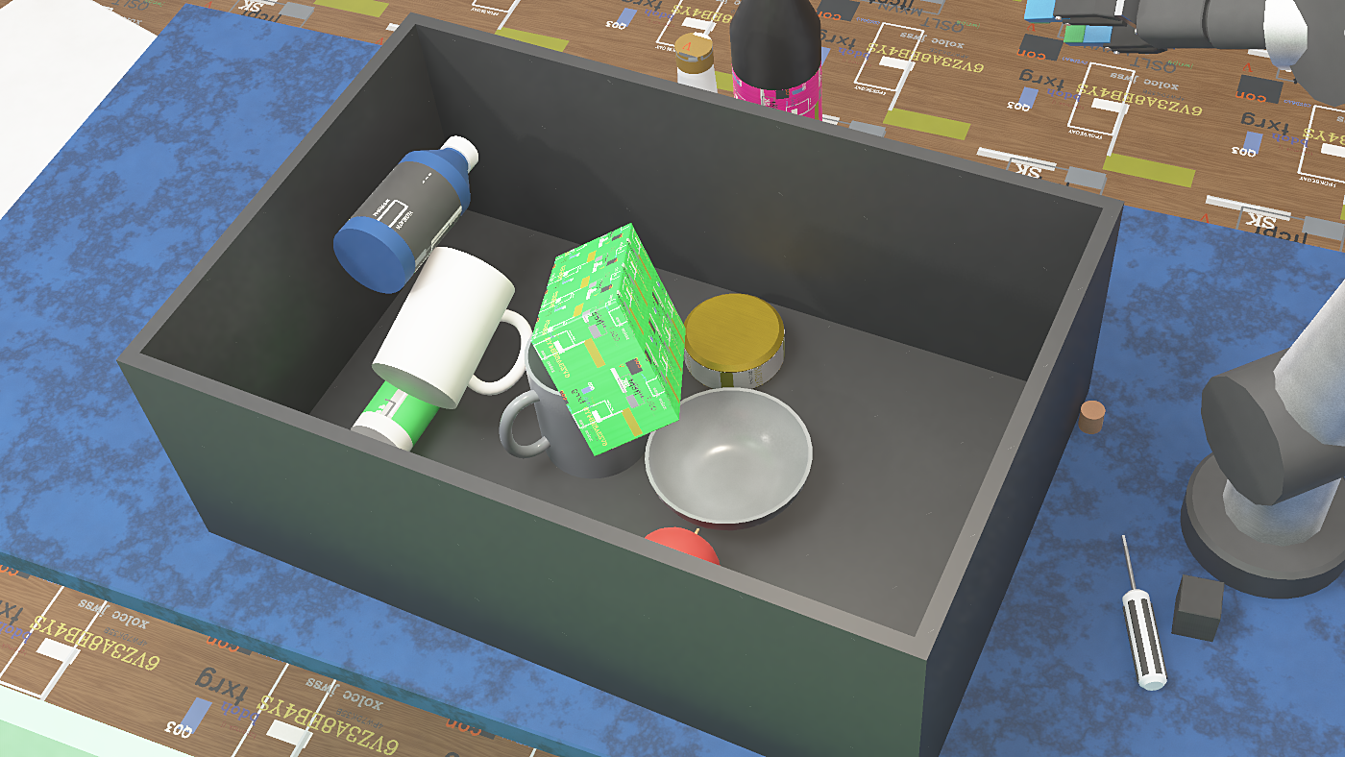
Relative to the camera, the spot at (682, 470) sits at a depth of 1.33 metres.
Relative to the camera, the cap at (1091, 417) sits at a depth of 1.32 metres.
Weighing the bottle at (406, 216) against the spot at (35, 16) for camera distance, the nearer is the bottle at (406, 216).
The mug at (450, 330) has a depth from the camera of 1.29 metres.
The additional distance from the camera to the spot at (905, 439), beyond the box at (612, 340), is 0.24 metres.
